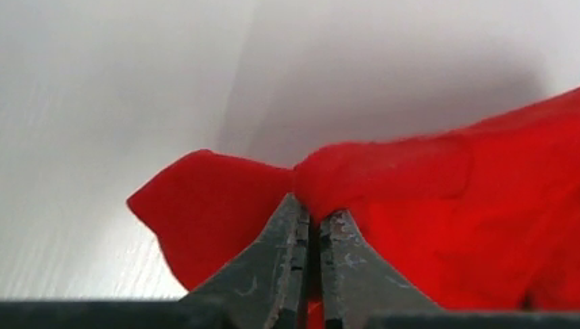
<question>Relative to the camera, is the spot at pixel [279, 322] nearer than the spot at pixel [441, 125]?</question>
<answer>yes</answer>
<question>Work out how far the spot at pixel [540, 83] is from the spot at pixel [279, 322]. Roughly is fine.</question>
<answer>17 inches</answer>
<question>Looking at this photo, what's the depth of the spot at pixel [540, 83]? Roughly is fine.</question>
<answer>18 inches</answer>
